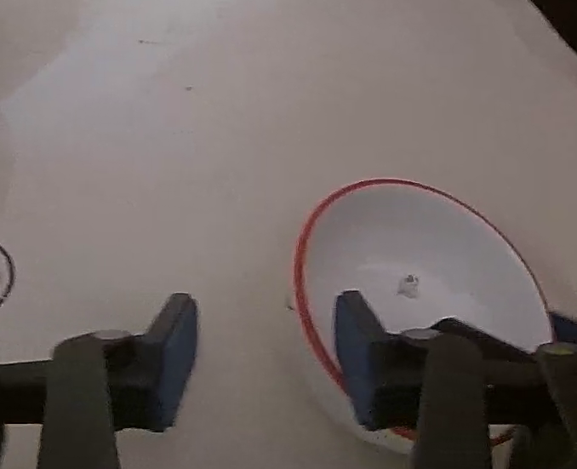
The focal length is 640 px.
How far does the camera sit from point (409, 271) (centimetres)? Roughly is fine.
20 centimetres, roughly.
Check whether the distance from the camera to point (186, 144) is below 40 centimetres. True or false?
True
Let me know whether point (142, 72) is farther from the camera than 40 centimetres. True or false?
False
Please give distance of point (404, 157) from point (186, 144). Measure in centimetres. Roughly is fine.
The distance is about 10 centimetres.
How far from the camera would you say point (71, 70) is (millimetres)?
It's about 234 millimetres away.
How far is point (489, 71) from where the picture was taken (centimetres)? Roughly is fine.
Roughly 36 centimetres.
